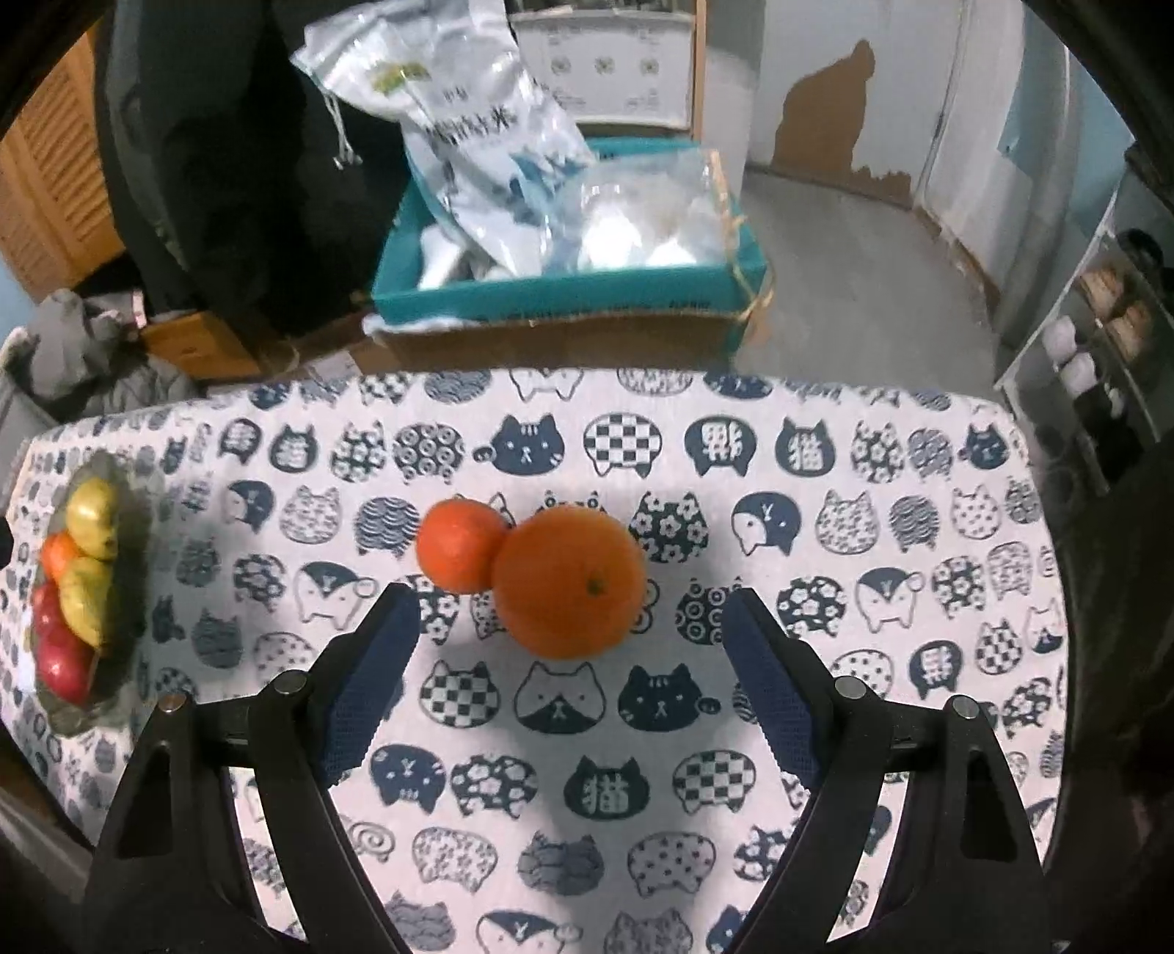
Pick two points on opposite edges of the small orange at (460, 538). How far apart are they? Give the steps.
True size ~ 4.4 cm
Edges: (443, 590), (474, 500)
Apparent size = sqrt((474 - 443)**2 + (590 - 500)**2) = 95 px
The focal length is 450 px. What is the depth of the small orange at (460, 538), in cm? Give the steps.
Distance = focal length * true size / apparent size = 450 * 4.4 / 95 = 20.8 cm
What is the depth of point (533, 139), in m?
0.39
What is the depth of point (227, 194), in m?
0.33
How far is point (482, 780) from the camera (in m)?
0.18
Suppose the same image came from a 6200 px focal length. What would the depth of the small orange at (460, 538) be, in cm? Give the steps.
Distance = focal length * true size / apparent size = 6200 * 4.4 / 95 = 287.2 cm
